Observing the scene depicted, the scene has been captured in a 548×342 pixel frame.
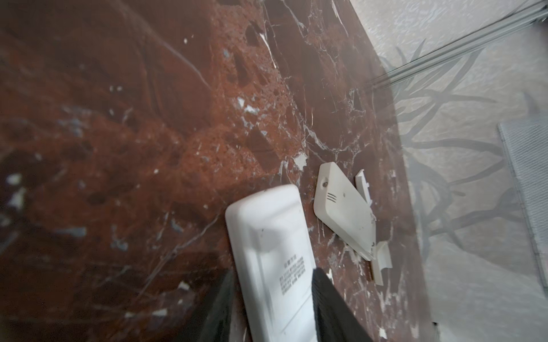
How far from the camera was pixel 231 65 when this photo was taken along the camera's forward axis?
0.416ft

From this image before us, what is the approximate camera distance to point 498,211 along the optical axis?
0.488 metres

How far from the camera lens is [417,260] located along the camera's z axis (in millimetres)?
491

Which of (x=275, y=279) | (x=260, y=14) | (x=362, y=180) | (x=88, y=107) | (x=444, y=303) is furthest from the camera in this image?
(x=444, y=303)

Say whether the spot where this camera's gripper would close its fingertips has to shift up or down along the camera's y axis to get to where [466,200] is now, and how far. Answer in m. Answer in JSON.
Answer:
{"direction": "down", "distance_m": 0.028}

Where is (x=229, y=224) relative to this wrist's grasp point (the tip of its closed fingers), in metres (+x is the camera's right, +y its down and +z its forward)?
(-0.022, -0.024, 0.008)

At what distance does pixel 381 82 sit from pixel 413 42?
0.599ft

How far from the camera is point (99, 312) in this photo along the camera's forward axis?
6.5 cm

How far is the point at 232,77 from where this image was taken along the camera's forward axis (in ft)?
0.414

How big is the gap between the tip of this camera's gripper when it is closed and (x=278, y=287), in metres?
0.013

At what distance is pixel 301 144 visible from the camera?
0.572 ft

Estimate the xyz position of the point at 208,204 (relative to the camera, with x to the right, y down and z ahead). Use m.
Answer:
(-0.033, 0.017, 0.099)

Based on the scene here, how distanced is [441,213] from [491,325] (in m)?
0.258

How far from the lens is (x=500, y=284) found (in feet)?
1.540

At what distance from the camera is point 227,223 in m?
0.103

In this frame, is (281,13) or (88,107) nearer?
(88,107)

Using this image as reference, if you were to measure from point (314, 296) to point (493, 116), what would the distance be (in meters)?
0.739

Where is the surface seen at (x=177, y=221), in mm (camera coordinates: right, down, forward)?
(-43, 21, 87)

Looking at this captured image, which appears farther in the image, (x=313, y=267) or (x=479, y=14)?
(x=479, y=14)

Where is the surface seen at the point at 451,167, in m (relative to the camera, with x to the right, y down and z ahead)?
(0.519, -0.009, 0.558)

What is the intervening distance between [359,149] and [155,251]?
0.940 feet

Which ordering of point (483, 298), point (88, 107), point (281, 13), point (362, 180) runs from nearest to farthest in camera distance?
1. point (88, 107)
2. point (281, 13)
3. point (362, 180)
4. point (483, 298)

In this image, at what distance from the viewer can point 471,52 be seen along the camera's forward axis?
559mm

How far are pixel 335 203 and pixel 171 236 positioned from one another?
0.428 ft

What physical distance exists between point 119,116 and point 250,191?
2.87 inches

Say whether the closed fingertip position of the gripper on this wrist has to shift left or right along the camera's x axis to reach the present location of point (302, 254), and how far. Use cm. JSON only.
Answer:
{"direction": "right", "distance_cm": 1.9}

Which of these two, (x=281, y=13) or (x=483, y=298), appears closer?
(x=281, y=13)
